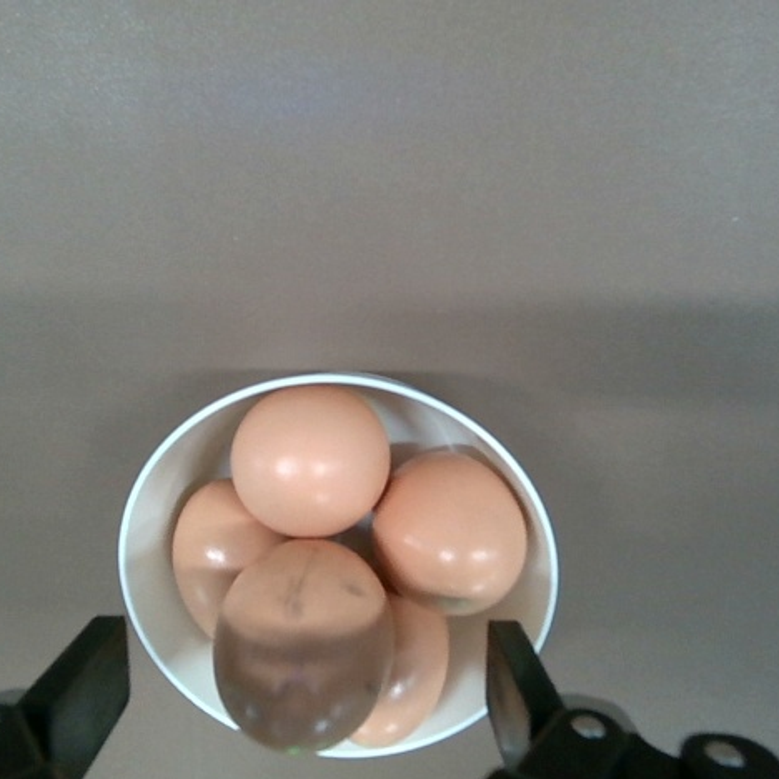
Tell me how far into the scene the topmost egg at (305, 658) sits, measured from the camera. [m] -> I'd estimate 0.140 meters.
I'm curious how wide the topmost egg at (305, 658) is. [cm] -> Maybe 4.2 centimeters.
